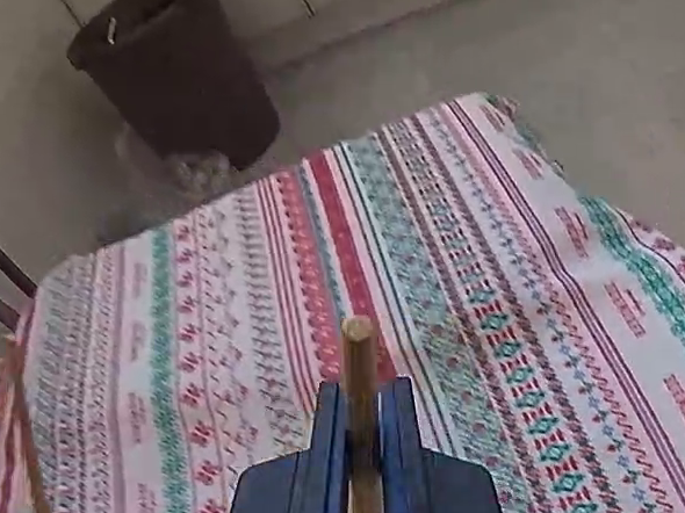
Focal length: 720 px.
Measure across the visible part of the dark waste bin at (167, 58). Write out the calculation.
Physical size ≈ 21.1 cm
Opposite edges: (117, 109), (244, 50)
Size in the image = √((244 - 117)² + (109 - 50)²) = 140 px
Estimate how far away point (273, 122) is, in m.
1.157
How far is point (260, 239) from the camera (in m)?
0.533
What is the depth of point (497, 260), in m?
0.422
